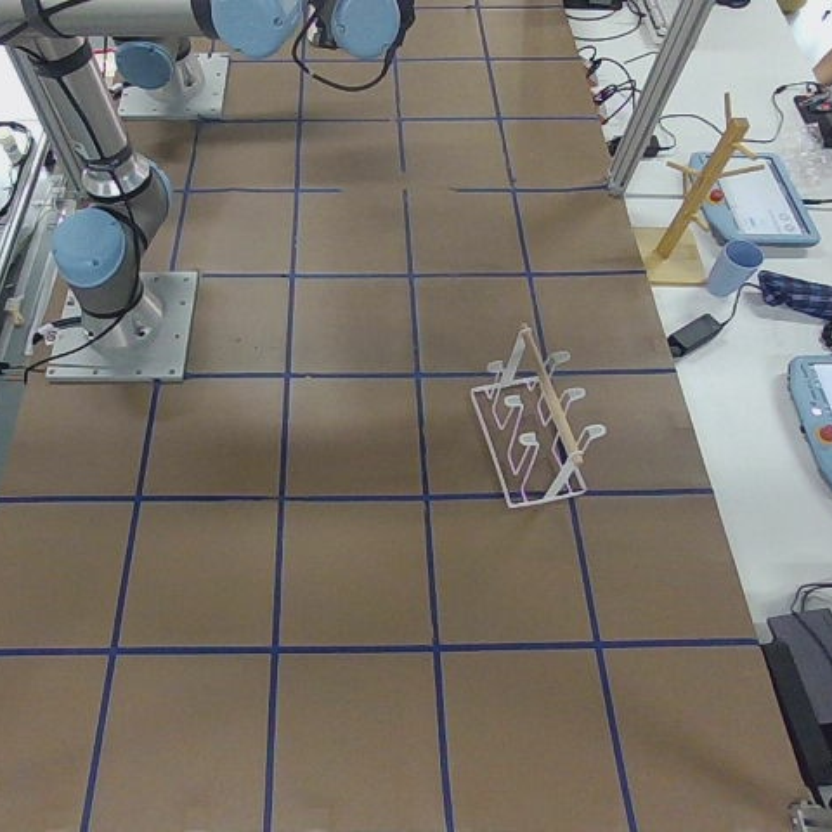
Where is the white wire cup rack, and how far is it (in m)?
(526, 416), 1.136 m
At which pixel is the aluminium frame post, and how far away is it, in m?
(678, 45), 1.123 m
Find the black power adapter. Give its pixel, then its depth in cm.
(704, 328), 130.0 cm
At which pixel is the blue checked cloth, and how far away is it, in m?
(808, 297), 1.306 m
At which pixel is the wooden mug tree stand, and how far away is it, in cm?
(680, 252), 140.2 cm
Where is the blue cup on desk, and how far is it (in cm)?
(741, 257), 131.4 cm
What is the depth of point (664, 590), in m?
0.98
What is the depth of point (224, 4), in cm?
58.7
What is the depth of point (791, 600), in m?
1.04
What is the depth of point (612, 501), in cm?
105.5
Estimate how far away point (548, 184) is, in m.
1.43
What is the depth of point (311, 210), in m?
1.39
